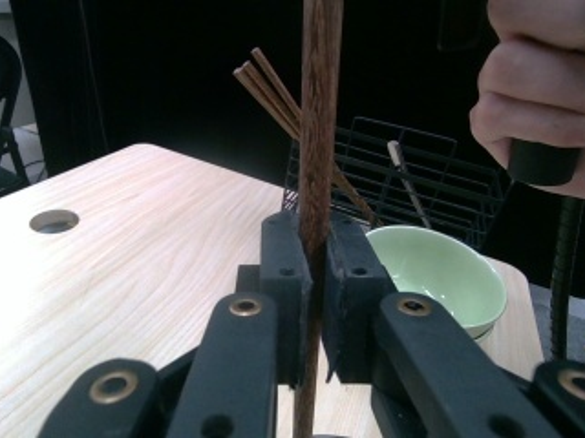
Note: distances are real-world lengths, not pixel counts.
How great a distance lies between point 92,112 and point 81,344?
4.405 ft

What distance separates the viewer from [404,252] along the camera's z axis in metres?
0.377

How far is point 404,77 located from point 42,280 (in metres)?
0.943

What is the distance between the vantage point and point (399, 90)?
1042 millimetres

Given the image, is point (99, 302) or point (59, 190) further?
point (59, 190)

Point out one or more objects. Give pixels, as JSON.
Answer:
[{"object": "chopstick", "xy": [319, 137]}]

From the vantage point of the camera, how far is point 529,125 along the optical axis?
0.566 ft

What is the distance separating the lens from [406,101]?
3.435 ft

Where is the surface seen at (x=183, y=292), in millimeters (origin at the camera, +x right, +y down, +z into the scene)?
(-104, 71, 372)

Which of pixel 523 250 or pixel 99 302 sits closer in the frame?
pixel 99 302

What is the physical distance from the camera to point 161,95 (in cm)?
133.0

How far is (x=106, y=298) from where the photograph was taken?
347 millimetres

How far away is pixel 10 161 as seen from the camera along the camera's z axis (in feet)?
3.544

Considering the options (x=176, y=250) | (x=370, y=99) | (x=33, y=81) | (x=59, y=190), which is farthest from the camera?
(x=33, y=81)

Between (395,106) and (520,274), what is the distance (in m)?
0.663

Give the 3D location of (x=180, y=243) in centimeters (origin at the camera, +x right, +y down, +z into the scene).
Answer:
(-12.6, 2.8, 43.6)

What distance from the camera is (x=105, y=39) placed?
51.38 inches

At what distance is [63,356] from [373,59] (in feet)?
3.214
